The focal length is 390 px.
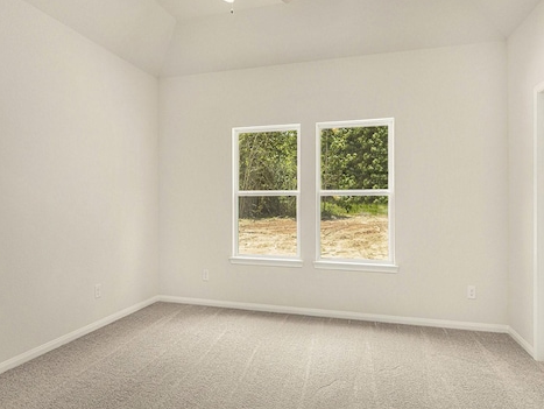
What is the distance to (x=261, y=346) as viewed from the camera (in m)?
3.35

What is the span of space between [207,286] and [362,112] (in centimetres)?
262

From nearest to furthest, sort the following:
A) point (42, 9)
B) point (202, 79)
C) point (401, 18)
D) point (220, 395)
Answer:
point (220, 395) → point (42, 9) → point (401, 18) → point (202, 79)

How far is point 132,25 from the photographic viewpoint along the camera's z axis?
12.4 feet

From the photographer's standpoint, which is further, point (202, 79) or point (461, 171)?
point (202, 79)

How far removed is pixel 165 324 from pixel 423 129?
3.23 metres

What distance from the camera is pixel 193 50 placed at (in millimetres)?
4335

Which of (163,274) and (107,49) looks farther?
(163,274)

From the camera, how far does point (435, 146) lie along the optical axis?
3904 mm

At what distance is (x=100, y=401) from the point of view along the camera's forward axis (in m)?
2.38

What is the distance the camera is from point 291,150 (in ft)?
14.5

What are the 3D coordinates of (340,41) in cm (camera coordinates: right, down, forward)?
(69, -165, 397)

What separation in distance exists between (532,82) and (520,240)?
133 cm

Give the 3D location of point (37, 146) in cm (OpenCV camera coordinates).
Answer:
(-190, -47, 306)

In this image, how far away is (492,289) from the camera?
381cm

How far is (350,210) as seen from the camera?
13.9 feet

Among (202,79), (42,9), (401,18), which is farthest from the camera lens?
(202,79)

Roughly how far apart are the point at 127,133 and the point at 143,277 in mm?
1659

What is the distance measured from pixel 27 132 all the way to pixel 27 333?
1577 millimetres

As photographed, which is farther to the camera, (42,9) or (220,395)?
(42,9)

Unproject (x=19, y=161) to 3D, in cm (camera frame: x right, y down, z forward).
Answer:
(-193, -33, 288)

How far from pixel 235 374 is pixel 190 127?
290 centimetres

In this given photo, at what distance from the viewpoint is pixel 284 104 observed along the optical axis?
432 centimetres
